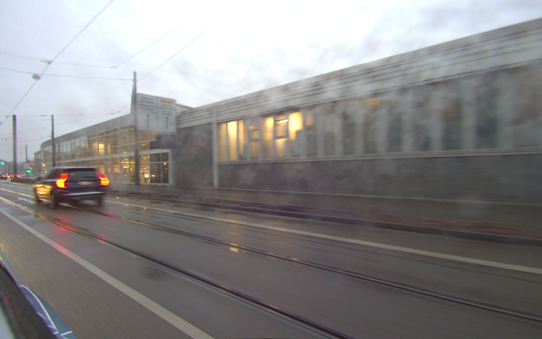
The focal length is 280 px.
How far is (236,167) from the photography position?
1829 centimetres

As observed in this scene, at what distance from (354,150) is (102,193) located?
11.0 m

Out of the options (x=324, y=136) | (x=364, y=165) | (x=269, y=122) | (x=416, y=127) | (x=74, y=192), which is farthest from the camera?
(x=269, y=122)

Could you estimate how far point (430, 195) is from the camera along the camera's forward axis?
11.0 meters

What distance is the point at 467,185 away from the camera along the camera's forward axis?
33.6 ft

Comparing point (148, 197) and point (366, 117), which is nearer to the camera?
point (366, 117)

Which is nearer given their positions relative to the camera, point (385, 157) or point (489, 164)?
point (489, 164)

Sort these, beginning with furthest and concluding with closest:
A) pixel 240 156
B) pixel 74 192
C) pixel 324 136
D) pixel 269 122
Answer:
1. pixel 240 156
2. pixel 269 122
3. pixel 324 136
4. pixel 74 192

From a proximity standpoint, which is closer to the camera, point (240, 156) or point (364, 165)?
point (364, 165)

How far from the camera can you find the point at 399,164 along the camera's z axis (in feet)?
38.5

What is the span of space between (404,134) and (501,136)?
3122mm

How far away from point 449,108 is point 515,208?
396 cm

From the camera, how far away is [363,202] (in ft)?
39.6

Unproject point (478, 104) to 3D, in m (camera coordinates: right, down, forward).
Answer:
(7.57, -2.25, 10.10)

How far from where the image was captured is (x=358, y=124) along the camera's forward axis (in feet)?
42.4

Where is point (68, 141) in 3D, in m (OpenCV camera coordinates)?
(-29.81, -3.93, 42.29)

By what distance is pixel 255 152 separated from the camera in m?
17.3

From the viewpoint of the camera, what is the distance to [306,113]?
14.9 metres

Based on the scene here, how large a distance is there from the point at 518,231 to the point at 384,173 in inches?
255

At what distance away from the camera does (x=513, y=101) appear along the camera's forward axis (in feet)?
31.0

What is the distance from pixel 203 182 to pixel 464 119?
52.6ft

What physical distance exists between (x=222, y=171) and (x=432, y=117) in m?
12.7

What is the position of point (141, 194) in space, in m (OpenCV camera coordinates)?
(-8.33, 1.65, 18.65)
